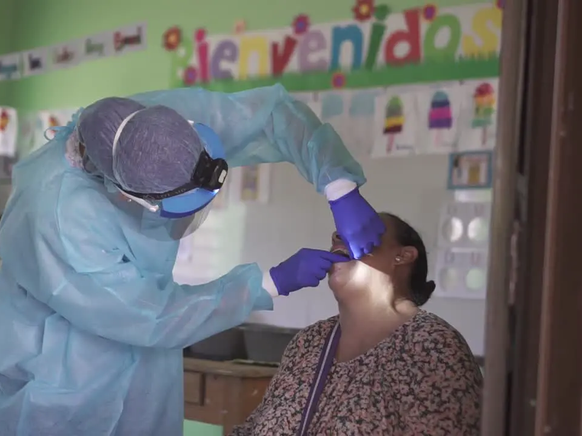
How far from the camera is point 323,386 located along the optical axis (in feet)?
5.53

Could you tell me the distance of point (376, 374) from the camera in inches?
63.4

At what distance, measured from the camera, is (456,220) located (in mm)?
2971

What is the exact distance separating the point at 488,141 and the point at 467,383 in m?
1.62

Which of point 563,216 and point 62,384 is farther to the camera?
point 62,384

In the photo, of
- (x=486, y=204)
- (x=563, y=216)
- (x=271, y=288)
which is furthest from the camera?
(x=486, y=204)

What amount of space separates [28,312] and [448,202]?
1.76 meters

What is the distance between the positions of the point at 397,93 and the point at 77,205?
1.83m

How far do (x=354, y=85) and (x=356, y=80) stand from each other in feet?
0.08

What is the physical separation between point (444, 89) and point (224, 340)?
4.39ft

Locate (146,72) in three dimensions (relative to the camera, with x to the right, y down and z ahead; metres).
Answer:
(-0.72, -0.73, 3.94)

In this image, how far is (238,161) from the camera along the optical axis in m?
1.96

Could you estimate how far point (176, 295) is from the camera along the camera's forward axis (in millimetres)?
1661

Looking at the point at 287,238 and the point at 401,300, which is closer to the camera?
the point at 401,300

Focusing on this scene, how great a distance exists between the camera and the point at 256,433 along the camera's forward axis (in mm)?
1692

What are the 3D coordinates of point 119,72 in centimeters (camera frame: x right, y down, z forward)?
(-89, -75, 406)

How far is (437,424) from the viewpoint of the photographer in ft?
4.72

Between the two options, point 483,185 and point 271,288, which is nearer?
point 271,288

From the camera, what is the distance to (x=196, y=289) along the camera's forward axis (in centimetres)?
168

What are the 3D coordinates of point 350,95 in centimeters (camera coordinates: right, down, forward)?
(25, -51, 328)

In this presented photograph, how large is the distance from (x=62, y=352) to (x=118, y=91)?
2.58 m

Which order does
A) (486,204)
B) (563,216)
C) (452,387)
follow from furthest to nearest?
(486,204), (452,387), (563,216)

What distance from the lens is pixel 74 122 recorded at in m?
1.77
